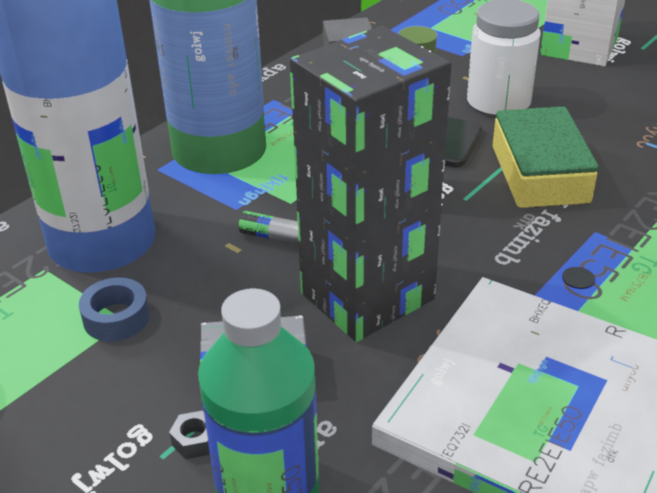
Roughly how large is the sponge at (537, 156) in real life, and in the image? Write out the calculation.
Actual size ~ 8.2 cm
Opposite edges: (498, 159), (591, 153)
Size in pixels = sqrt((591 - 498)**2 + (159 - 153)**2) = 93 px
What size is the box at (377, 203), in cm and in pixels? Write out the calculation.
Actual size ~ 21.1 cm
Opposite edges: (369, 29), (383, 327)
Size in pixels = sqrt((383 - 369)**2 + (327 - 29)**2) = 298 px
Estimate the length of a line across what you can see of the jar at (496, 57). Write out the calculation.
Actual size ~ 6.1 cm
Opposite edges: (470, 55), (536, 60)
Size in pixels = sqrt((536 - 470)**2 + (60 - 55)**2) = 66 px
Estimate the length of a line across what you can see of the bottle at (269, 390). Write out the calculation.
Actual size ~ 6.0 cm
Opposite edges: (201, 394), (314, 389)
Size in pixels = sqrt((314 - 201)**2 + (394 - 389)**2) = 113 px
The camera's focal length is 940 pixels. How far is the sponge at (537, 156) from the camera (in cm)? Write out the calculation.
Depth = focal length * actual size / size in pixels = 940 * 8.2 / 93 = 82.9 cm
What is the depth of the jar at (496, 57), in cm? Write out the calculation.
Depth = focal length * actual size / size in pixels = 940 * 6.1 / 66 = 86.9 cm
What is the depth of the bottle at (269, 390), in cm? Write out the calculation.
Depth = focal length * actual size / size in pixels = 940 * 6.0 / 113 = 49.9 cm
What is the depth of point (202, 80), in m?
0.782
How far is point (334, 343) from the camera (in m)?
0.670
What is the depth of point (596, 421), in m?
0.586
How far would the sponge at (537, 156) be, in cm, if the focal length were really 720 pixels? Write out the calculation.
Depth = focal length * actual size / size in pixels = 720 * 8.2 / 93 = 63.5 cm
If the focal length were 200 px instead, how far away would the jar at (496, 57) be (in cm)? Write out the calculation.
Depth = focal length * actual size / size in pixels = 200 * 6.1 / 66 = 18.5 cm
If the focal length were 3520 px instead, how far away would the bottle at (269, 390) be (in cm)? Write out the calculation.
Depth = focal length * actual size / size in pixels = 3520 * 6.0 / 113 = 186.9 cm
